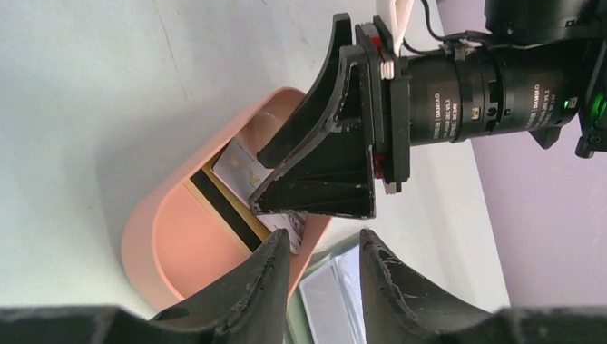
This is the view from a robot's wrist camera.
what depth is the surface at x=5, y=225 at
(in cm)
=> 18.6 cm
what is distance between the surface at x=352, y=2 and the surface at x=598, y=42
(in cm)
=> 36.4 cm
How much more distant from the viewpoint is the surface at x=411, y=62 than the surface at x=359, y=63 in cm?
=> 3.4 cm
What's the 3D distance the surface at x=500, y=191 to the surface at x=411, y=62 in cm?
=> 67.7 cm
40 cm — is the surface at x=352, y=2 closer than that to the camera?
=> No
